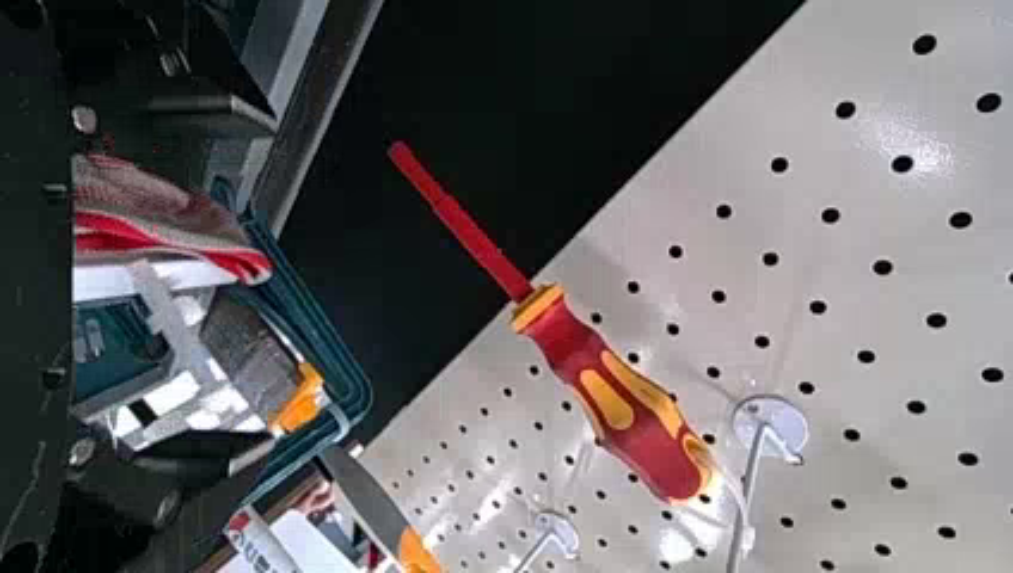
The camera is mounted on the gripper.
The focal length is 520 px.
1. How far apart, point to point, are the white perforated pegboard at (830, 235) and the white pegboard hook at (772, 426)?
Straight line: 9.9 cm.
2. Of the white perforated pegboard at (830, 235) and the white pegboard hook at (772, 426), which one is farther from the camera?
The more distant is the white pegboard hook.
